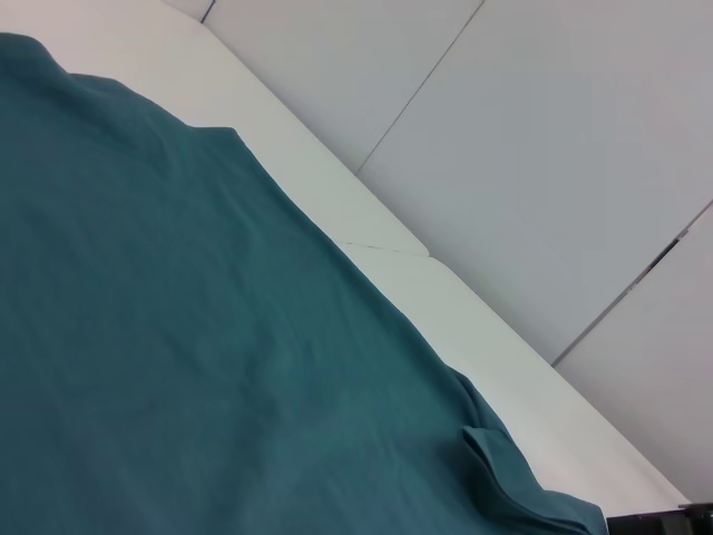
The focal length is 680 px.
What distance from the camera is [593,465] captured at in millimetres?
636

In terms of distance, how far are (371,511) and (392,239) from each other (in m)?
0.502

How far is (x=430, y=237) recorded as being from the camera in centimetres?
94.3

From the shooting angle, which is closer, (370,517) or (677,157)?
(370,517)

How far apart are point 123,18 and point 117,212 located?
502 millimetres

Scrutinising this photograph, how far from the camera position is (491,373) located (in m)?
0.660

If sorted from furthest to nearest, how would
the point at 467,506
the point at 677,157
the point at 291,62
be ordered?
the point at 291,62 > the point at 677,157 > the point at 467,506

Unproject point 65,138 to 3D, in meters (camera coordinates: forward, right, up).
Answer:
(0.469, -0.194, 0.091)

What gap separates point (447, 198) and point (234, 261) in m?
0.504

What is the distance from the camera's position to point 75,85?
1.656 feet

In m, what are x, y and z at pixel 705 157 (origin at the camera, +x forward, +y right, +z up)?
(0.773, 0.402, 0.129)

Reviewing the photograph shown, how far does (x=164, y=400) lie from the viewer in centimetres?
32.3

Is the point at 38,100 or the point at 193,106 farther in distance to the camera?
the point at 193,106

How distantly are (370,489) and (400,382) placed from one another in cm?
13.9

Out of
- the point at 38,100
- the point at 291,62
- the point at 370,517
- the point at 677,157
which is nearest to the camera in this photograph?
the point at 370,517

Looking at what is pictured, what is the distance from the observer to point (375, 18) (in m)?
0.991

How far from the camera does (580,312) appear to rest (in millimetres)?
841

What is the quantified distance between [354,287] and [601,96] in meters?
0.447

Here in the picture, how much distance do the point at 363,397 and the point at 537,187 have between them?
20.33 inches

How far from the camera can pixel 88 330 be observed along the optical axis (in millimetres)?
329

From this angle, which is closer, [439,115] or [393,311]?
[393,311]

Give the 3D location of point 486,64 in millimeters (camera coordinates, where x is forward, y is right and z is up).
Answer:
(906, 182, 276)

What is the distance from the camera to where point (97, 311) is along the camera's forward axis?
0.346 metres
